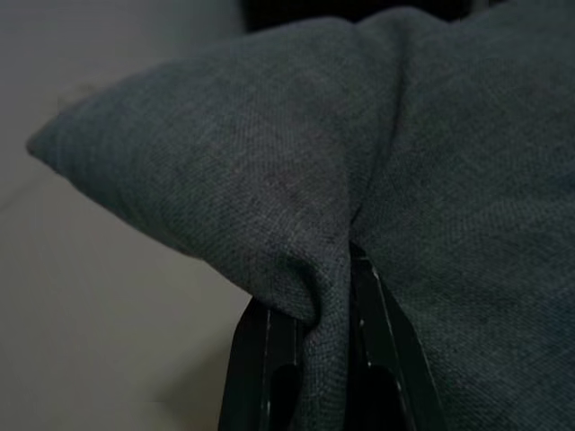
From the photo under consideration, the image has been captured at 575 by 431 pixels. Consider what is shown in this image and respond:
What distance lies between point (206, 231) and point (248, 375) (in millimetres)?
29

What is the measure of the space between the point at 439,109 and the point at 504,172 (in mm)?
30

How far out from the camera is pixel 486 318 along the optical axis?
8.5 centimetres

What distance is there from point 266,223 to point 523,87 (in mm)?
99

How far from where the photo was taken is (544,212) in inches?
3.75

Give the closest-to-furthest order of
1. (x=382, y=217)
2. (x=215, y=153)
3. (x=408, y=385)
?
(x=408, y=385), (x=215, y=153), (x=382, y=217)

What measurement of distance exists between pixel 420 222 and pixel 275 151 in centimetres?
4.7

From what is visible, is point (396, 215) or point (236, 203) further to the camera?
point (396, 215)

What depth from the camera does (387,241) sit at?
105 mm

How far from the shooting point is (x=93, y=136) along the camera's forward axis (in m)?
0.11

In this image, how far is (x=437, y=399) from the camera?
2.44 inches

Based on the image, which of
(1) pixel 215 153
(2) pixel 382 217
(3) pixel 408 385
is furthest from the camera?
(2) pixel 382 217

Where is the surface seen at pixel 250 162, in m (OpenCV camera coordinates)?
(-0.009, -0.011, 0.080)

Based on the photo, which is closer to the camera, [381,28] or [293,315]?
[293,315]

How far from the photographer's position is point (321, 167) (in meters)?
0.09

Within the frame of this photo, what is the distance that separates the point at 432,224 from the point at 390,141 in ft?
0.10

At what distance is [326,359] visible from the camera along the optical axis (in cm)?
6.9

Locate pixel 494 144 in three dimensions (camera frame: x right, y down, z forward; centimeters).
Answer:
(5.9, -2.0, 10.8)

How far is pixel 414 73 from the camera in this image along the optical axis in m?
0.13

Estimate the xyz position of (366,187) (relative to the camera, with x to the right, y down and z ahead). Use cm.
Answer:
(2.3, -0.8, 11.1)

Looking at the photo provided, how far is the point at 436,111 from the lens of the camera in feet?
0.39

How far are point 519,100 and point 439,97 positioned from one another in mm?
23

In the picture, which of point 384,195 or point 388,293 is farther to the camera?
point 384,195
